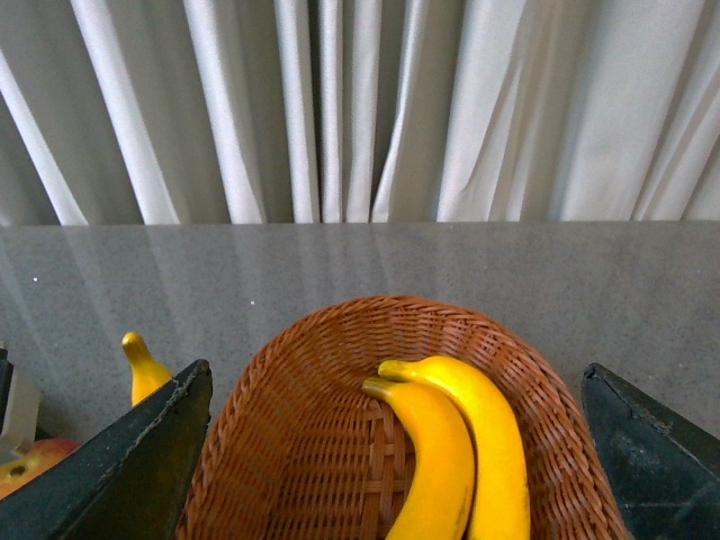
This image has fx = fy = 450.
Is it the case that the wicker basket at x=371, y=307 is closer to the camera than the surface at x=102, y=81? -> Yes.
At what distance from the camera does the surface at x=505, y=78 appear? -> 53.8 cm.
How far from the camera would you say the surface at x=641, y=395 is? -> 8.6 cm.
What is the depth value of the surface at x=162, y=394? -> 8.4 cm.
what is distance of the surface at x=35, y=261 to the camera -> 59.8 cm.
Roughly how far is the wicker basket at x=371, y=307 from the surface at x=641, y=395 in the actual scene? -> 31.4 cm.
